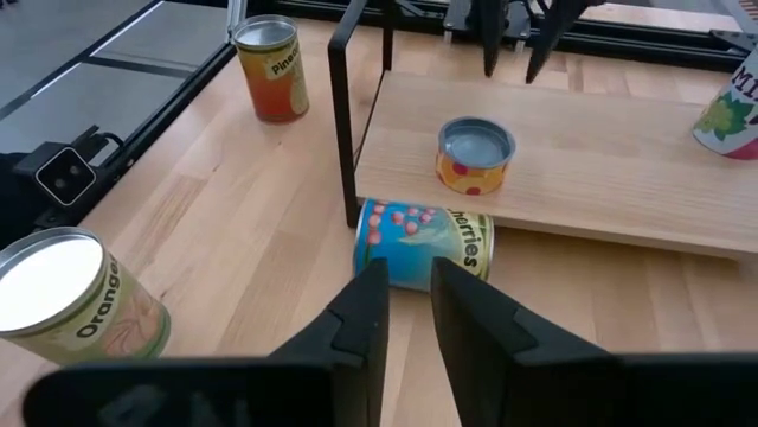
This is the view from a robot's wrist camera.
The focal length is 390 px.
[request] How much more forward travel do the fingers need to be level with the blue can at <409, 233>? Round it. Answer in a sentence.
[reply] Measured along the approach axis, the fingertips are short of the blue can at <409, 233> by 0.16 m.
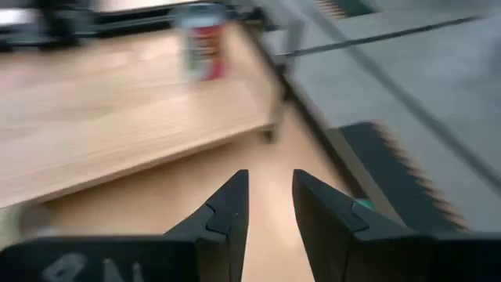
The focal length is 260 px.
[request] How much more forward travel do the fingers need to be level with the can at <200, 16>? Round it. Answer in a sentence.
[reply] Measured along the approach axis, the fingertips are short of the can at <200, 16> by 0.27 m.
